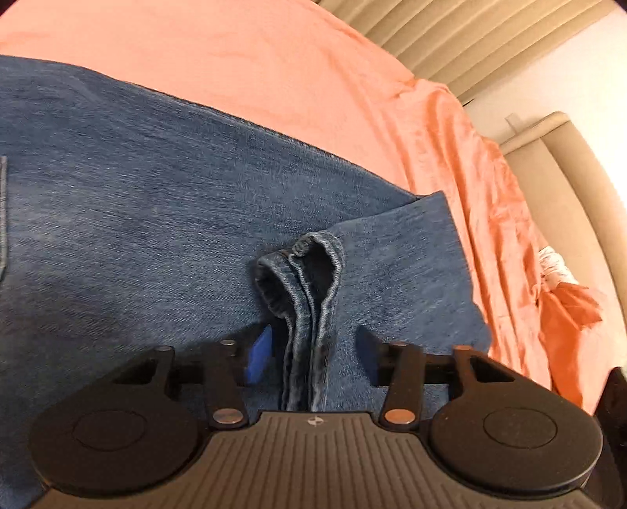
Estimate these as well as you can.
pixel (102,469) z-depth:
4 centimetres
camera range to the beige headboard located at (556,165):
109 centimetres
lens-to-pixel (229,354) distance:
10 centimetres
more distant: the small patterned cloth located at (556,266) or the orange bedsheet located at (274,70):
the small patterned cloth
